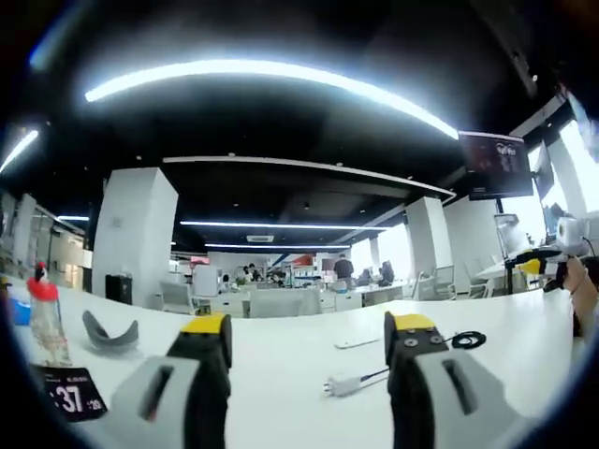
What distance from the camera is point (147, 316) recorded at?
65.2 cm

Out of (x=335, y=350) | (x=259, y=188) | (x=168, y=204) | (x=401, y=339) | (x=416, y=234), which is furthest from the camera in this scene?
(x=416, y=234)

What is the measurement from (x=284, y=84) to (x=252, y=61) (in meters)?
0.601

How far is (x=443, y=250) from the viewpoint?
3.859 m

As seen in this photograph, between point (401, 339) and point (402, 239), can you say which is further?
point (402, 239)

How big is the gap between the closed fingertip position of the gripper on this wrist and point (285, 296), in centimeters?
117.5

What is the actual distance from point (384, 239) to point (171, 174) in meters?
6.112

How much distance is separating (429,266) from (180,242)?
6628mm

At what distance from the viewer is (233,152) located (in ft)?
8.232

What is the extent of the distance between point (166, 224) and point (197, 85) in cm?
232.8

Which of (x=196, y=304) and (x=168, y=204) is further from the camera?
(x=168, y=204)

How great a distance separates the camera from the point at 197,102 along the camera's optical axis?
1742 millimetres

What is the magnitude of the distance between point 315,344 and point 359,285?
142.34 inches

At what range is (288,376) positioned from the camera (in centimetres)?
31.9

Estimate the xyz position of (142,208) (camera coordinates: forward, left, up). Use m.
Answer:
(2.120, 2.314, 0.225)

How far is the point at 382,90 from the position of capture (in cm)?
162.1

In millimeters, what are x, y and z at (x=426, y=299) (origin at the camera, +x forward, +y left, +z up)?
(2981, -2281, -1421)

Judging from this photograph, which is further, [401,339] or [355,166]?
[355,166]

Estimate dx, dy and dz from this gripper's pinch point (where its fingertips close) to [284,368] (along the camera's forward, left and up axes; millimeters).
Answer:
(238, 44, -279)

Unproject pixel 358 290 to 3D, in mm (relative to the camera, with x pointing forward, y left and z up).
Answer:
(2981, -882, -1076)

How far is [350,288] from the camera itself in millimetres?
3386

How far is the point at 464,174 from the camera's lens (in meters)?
3.389

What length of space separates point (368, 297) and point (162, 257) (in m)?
3.478

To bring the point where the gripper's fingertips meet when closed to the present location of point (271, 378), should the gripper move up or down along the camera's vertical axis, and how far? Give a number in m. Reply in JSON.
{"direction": "down", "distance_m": 0.265}

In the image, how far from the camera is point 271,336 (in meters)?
0.646

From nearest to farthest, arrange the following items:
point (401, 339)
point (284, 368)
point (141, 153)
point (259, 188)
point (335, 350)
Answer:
point (401, 339) < point (284, 368) < point (335, 350) < point (141, 153) < point (259, 188)

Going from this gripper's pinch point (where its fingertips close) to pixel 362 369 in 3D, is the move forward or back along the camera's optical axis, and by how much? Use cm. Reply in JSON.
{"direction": "forward", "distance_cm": 20.2}
